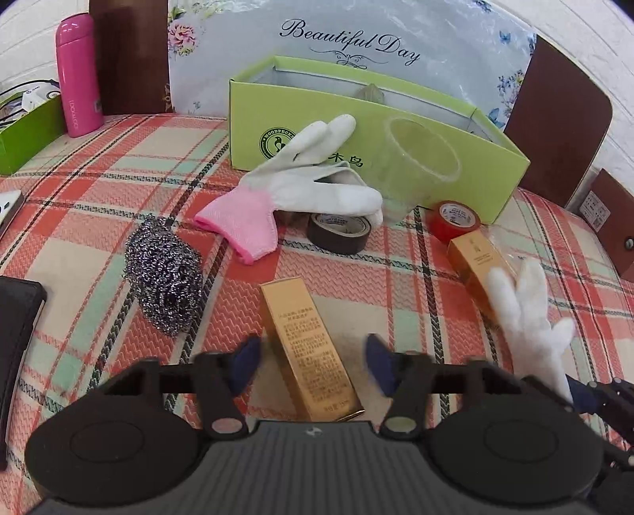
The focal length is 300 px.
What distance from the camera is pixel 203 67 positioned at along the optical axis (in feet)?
0.999

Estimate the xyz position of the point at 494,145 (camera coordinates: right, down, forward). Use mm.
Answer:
(156, -105, 202)

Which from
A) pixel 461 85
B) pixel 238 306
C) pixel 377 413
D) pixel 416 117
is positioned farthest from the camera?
pixel 461 85

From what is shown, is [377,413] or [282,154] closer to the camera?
[377,413]

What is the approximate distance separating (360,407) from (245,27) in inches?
15.72

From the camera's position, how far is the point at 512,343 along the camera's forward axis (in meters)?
0.165

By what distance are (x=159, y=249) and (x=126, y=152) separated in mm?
207

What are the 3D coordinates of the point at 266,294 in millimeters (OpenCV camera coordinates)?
(-24, 14, 152)

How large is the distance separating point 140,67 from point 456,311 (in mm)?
493

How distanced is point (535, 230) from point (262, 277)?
339 mm

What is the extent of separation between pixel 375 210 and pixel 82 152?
0.352 meters

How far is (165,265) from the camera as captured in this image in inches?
5.79

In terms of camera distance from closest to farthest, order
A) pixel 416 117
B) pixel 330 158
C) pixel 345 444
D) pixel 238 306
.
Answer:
pixel 345 444
pixel 238 306
pixel 416 117
pixel 330 158

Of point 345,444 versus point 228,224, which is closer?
point 345,444

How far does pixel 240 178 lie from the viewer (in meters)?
0.253

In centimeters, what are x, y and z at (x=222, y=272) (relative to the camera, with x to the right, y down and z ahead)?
(-6.0, 0.3, 19.1)

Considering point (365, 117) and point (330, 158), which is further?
point (330, 158)

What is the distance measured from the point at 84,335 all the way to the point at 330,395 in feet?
0.499

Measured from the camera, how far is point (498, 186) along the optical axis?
233 millimetres

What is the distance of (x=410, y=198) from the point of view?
0.206m

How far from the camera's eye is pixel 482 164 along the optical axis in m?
0.218

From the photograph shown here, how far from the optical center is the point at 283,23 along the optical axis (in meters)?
0.261

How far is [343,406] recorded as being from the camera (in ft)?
0.388
